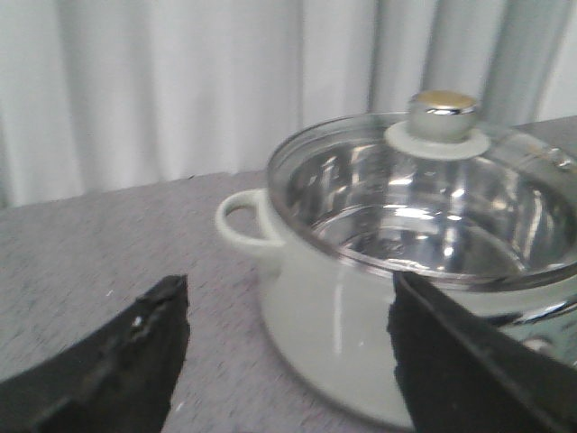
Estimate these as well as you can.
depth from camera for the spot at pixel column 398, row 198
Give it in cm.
Estimated at 42.4 cm.
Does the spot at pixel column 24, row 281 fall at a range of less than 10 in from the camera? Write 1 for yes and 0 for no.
0
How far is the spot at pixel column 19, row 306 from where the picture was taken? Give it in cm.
I'd estimate 41.4 cm.
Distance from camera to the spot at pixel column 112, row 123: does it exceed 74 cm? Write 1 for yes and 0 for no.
0
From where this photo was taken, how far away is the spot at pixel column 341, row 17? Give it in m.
Maybe 0.575 m.
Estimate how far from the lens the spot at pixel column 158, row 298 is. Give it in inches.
About 3.7 in from the camera.
